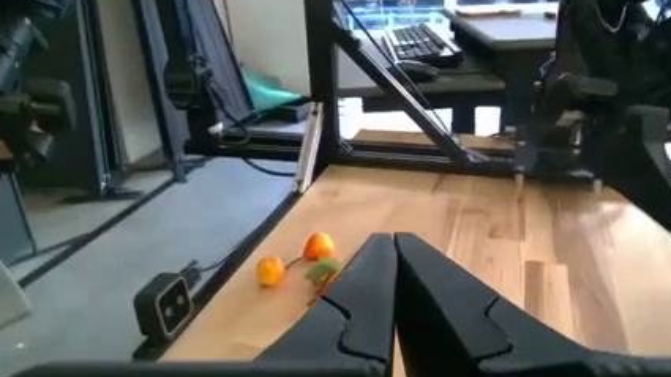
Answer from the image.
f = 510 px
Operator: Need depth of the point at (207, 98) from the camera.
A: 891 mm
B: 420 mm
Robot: A
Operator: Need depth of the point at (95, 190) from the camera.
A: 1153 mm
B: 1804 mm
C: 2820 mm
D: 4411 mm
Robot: C
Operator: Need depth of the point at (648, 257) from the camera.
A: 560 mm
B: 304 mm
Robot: A
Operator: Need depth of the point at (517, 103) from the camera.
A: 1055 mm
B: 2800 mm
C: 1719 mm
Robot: A
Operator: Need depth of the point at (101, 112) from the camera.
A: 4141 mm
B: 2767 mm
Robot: B
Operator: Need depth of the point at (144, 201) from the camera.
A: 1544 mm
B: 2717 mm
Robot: B
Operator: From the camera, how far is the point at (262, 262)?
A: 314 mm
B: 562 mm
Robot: B
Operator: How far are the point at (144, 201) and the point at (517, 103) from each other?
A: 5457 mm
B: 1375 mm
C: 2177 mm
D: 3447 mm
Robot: C
